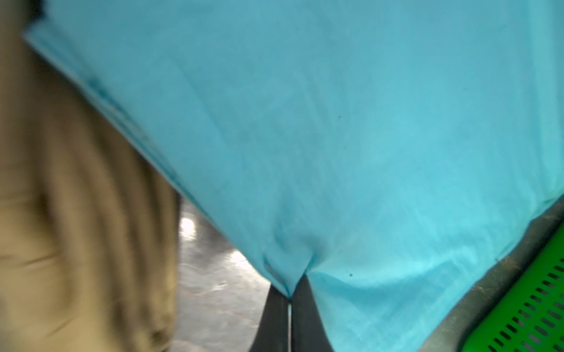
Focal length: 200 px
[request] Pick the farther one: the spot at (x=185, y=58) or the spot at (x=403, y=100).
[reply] spot at (x=403, y=100)
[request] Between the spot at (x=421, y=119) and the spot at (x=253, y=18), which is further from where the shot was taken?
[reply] spot at (x=421, y=119)
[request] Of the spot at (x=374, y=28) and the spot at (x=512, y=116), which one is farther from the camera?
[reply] spot at (x=512, y=116)
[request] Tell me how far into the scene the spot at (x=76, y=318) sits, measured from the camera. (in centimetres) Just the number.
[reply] 8.2
